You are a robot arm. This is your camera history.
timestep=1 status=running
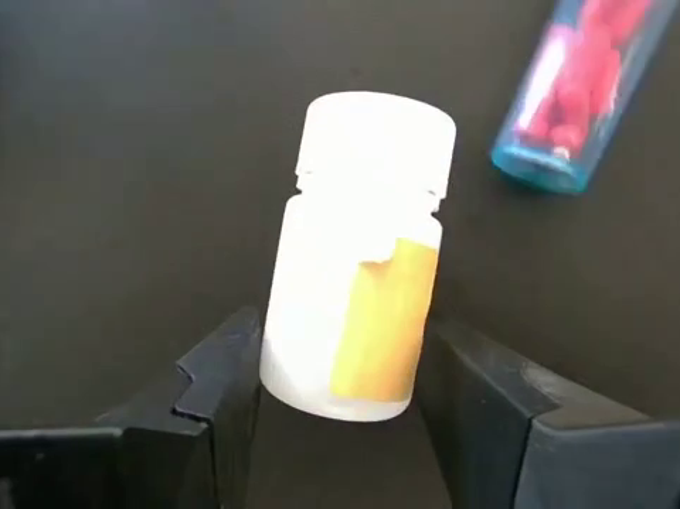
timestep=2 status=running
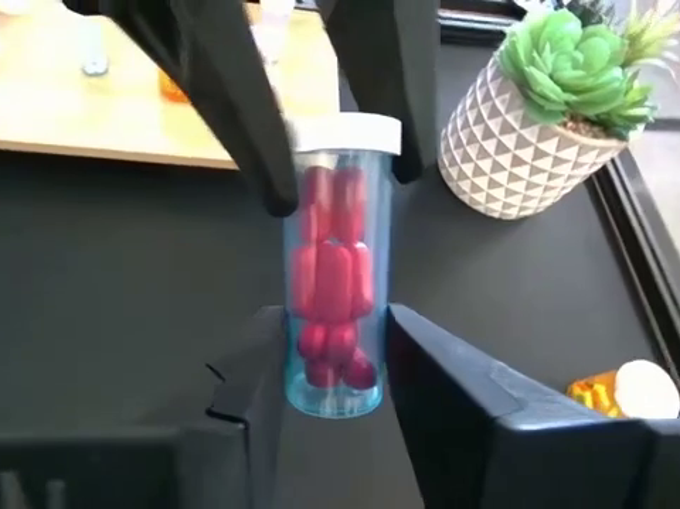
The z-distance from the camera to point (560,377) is 411 mm.
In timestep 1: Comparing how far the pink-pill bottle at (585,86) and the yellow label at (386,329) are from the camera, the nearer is the yellow label.
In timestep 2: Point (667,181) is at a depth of 1756 mm.
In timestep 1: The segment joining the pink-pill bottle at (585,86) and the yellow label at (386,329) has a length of 73 mm.
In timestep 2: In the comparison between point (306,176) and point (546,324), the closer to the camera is point (306,176).
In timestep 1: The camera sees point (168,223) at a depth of 140 mm.
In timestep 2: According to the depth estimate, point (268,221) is 406 mm from the camera.
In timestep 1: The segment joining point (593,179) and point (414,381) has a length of 72 mm.
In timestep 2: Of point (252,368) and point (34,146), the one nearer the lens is point (252,368).
